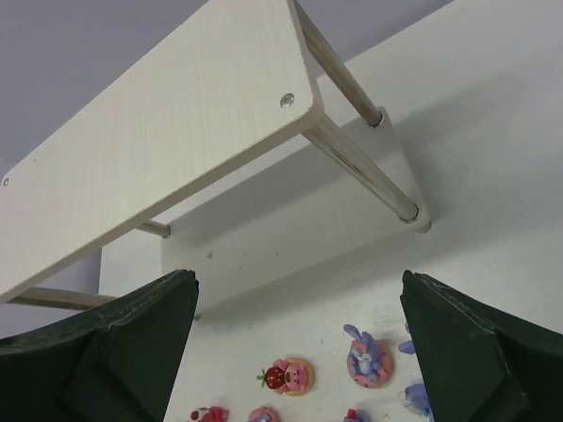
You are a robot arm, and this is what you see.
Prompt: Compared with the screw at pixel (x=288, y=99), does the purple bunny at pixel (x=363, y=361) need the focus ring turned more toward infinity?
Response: Yes

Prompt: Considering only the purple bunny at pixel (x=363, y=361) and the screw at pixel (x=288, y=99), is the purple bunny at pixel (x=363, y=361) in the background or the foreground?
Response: The background

